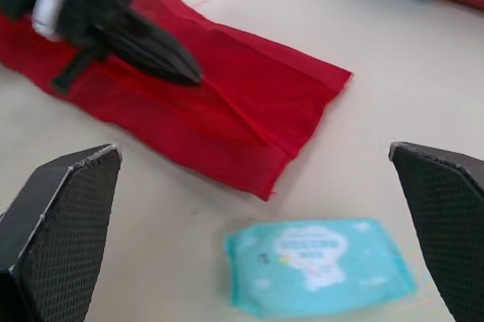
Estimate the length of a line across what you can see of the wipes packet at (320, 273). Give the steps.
Actual span ≈ 4.8 cm
Endpoints: (316, 220), (324, 315)
Span in the image = sqrt((324 - 316)^2 + (315 - 220)^2) = 95 px
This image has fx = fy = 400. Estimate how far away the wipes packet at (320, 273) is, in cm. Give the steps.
Distance = focal length * actual span / span in the image = 400 * 4.8 / 95 = 20.2 cm
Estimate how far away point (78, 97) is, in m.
0.299
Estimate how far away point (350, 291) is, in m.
0.207
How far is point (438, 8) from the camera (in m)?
0.467
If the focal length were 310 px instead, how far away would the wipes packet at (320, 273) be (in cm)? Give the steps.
Distance = focal length * actual span / span in the image = 310 * 4.8 / 95 = 15.7 cm
